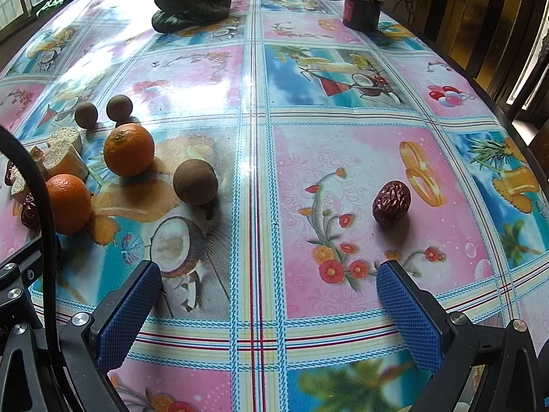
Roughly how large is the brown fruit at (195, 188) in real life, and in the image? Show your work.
Actual size ≈ 2.3 cm
Opposite edges: (195, 158), (195, 205)
Apparent size = 205 - 158 = 47 px
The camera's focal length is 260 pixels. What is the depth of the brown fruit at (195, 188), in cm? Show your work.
Depth = focal length · actual size / apparent size = 260 · 2.3 / 47 = 12.7 cm
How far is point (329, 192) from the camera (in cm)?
13.9
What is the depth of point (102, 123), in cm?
18.1
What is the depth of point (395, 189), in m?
0.120
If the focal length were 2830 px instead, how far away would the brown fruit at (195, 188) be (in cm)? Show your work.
Depth = focal length · actual size / apparent size = 2830 · 2.3 / 47 = 138.5 cm
